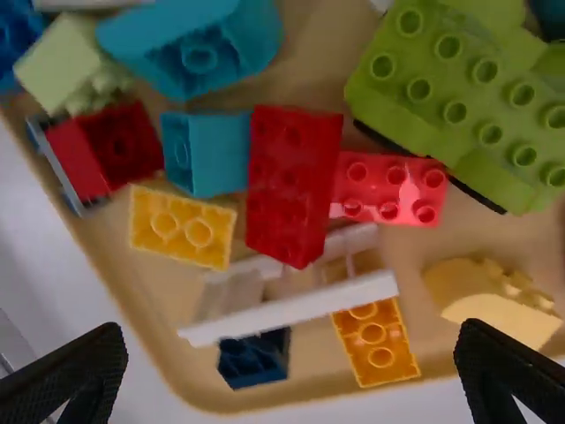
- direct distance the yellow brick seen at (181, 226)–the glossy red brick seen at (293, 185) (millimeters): 56
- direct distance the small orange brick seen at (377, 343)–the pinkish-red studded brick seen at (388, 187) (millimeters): 77
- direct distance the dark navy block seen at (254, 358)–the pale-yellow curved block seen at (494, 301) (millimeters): 111
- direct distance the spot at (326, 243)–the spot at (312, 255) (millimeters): 21
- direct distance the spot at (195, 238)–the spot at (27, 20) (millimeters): 107
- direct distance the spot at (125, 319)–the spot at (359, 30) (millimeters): 191
